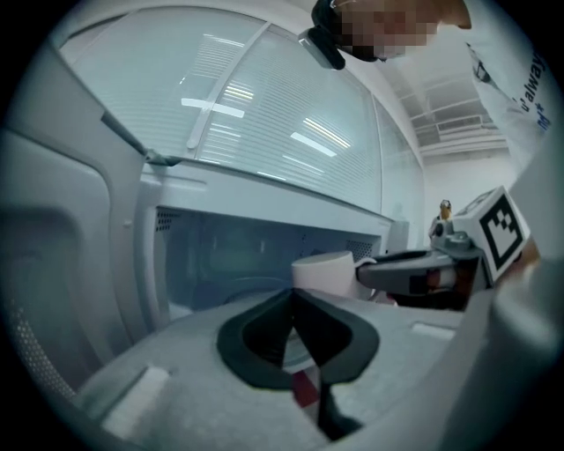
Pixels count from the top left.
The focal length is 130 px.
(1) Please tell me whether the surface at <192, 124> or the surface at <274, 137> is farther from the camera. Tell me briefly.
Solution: The surface at <274, 137> is farther.
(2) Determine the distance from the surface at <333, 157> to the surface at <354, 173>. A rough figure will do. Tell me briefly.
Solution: roughly 8 inches
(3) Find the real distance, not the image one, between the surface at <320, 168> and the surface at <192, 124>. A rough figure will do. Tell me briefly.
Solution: About 22 inches apart.
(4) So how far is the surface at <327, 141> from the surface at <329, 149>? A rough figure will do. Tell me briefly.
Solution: Estimated: 2 inches.
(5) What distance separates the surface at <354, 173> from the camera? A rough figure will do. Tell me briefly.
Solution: Close to 29 inches.
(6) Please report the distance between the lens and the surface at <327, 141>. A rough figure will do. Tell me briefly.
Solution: The surface at <327, 141> sits about 25 inches away.
